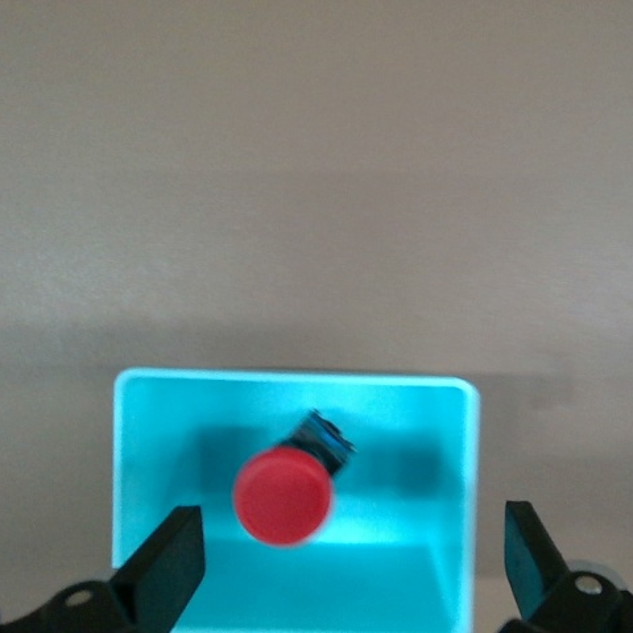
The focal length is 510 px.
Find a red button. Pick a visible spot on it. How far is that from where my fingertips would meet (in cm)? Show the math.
Where the fingertips would meet: pixel (357, 515), depth ≈ 16.4 cm
Red button: pixel (284, 487), depth ≈ 19.0 cm
Ahead = object depth - fingertip depth = 19.0 - 16.4 = 2.6 cm
Right of the fingertips ≈ -2.9 cm
Down from the fingertips ≈ -0.1 cm
Total distance = √(ahead² + right² + down²) = √(2.6² + (-2.9)² + (-0.1)²) = 3.9 cm
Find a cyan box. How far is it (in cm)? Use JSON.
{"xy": [387, 566], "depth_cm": 25.2}
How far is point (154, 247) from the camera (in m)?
0.27
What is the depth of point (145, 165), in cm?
26.6
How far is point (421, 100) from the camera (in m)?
0.27
